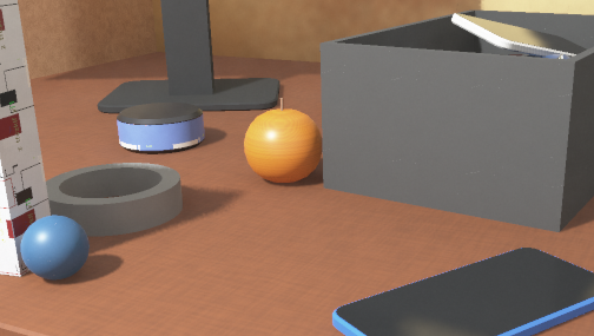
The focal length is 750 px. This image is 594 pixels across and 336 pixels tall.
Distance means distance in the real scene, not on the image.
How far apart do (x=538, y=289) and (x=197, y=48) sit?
637 millimetres

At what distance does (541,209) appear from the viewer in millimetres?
524

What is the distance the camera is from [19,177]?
47.7cm

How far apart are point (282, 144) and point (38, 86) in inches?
24.48

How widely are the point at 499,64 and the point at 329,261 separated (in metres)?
0.180

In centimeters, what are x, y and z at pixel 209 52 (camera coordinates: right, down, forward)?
(-10.9, -14.4, 96.0)

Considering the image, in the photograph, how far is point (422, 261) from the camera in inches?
19.02

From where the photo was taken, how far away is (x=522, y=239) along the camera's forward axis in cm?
51.1

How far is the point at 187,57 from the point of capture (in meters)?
0.962

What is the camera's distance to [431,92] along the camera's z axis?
1.811 feet

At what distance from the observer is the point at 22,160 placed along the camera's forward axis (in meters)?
0.479

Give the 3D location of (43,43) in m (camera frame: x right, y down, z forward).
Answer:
(-0.386, -0.190, 1.188)

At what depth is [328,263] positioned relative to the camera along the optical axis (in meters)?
0.485

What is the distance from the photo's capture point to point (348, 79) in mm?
592

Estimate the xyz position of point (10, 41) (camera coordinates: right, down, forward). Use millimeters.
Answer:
(-170, -74, 463)
